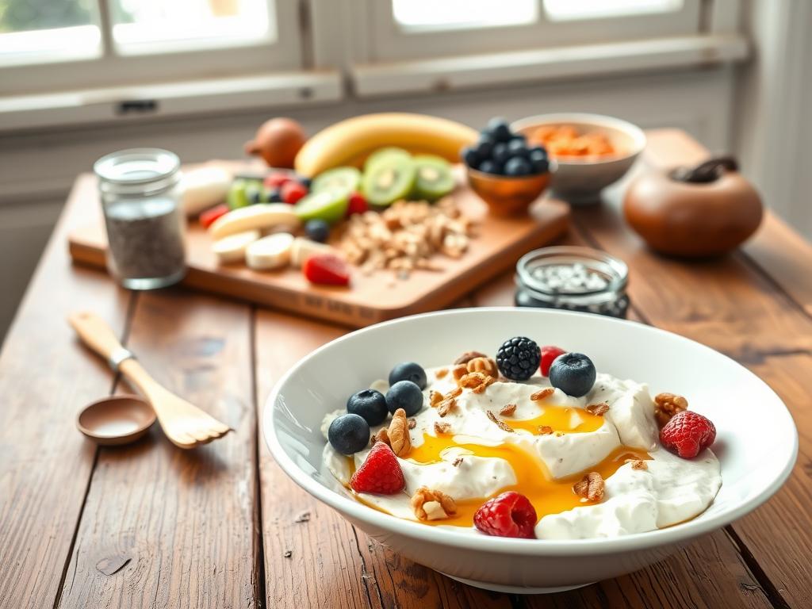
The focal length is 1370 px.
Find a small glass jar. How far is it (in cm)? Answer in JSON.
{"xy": [142, 216], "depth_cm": 80.0}
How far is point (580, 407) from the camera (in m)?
0.608
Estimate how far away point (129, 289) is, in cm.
82.6
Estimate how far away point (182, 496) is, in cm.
63.5
